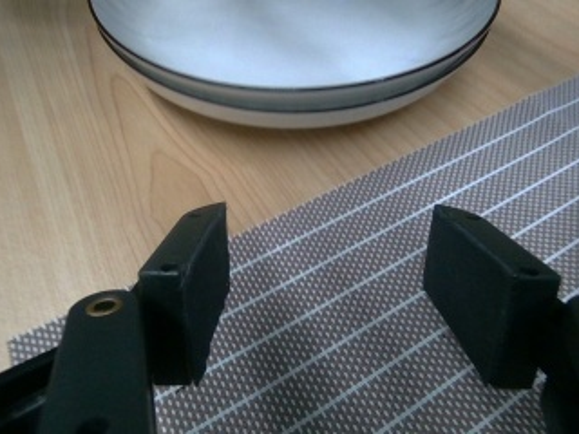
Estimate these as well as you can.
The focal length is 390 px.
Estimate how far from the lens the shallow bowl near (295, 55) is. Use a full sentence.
From where the picture was taken, the shallow bowl near (295, 55) is about 18.2 centimeters away.
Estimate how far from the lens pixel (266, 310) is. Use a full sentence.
From where the picture was taken, pixel (266, 310) is about 12.7 centimeters away.
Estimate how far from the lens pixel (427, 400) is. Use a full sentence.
From where the picture was taken, pixel (427, 400) is about 11.2 centimeters away.
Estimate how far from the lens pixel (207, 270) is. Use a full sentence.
From where the picture was taken, pixel (207, 270) is about 8.2 centimeters away.
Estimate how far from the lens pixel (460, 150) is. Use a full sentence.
From where the picture was taken, pixel (460, 150) is about 16.6 centimeters away.
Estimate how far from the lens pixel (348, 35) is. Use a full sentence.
From where the picture was taken, pixel (348, 35) is about 19.0 centimeters away.
